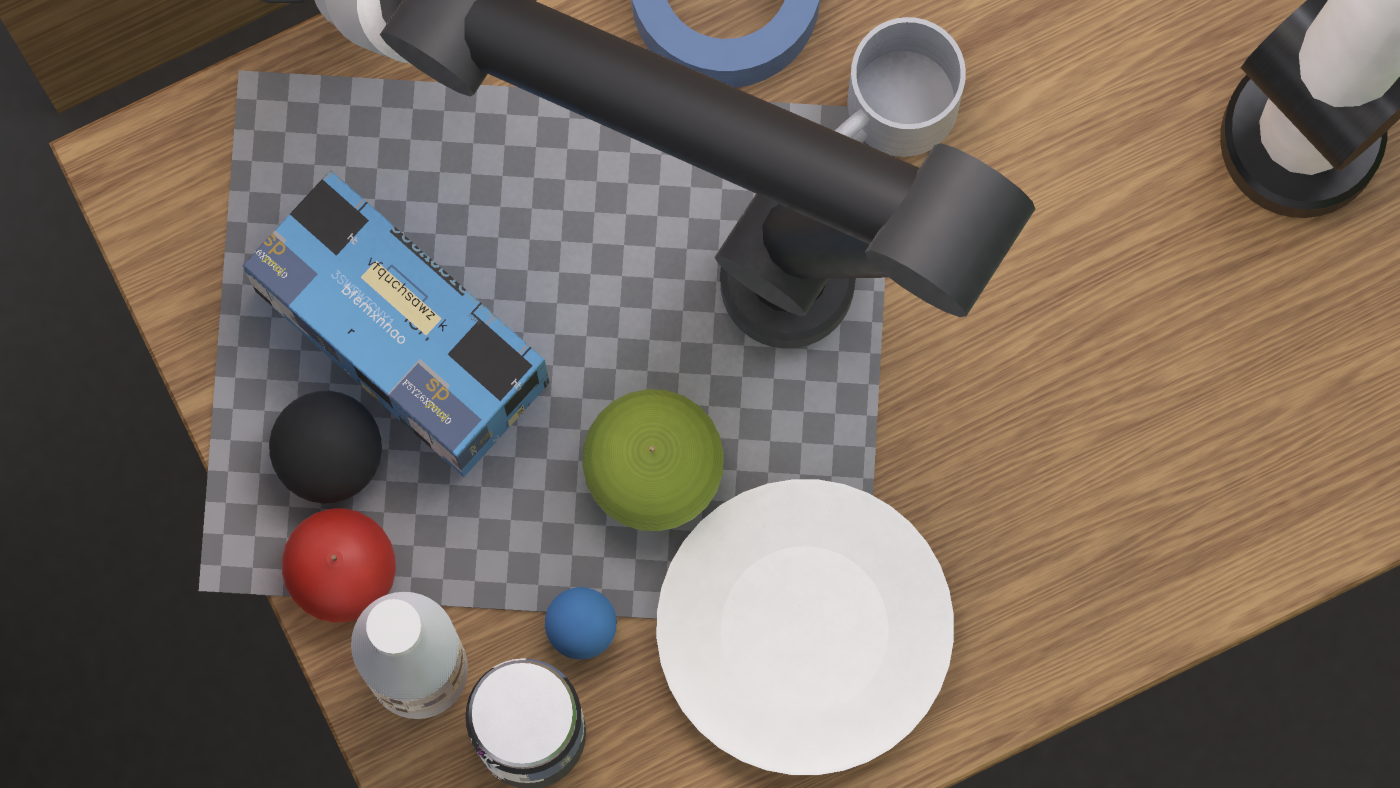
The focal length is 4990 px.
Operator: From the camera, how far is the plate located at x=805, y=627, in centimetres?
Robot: 297
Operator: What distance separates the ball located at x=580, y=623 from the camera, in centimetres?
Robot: 293
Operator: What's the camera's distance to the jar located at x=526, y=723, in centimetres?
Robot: 284
